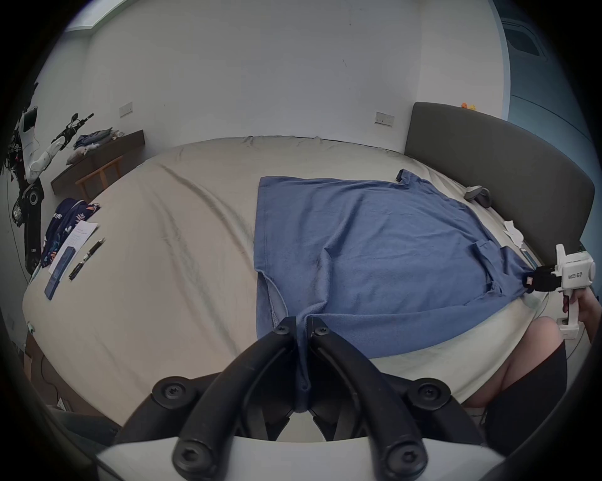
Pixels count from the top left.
the spot at pixel x=164, y=156 ↔ the spot at pixel x=309, y=390 distance (mm)	1282
camera range to the spot at pixel x=309, y=390 (mm)	78
the spot at pixel x=418, y=293 camera distance (mm)	213
the spot at pixel x=164, y=156 distance from lens (mm)	813
